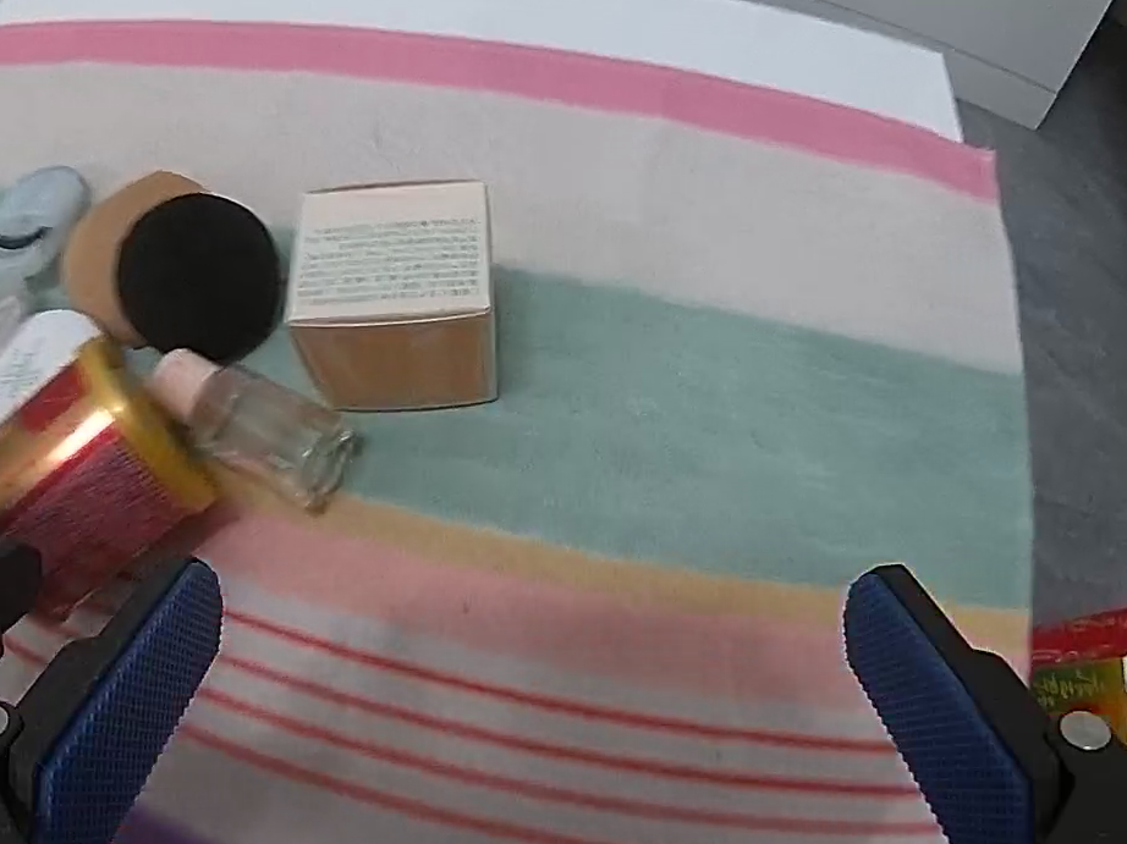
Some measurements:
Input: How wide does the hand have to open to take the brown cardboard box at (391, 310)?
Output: Roughly 5.1 cm.
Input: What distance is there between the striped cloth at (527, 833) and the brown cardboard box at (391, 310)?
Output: Close to 13.9 cm.
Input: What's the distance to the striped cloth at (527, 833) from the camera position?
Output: It's roughly 16.4 cm from the lens.
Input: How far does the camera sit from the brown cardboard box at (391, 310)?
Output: About 18.0 cm.
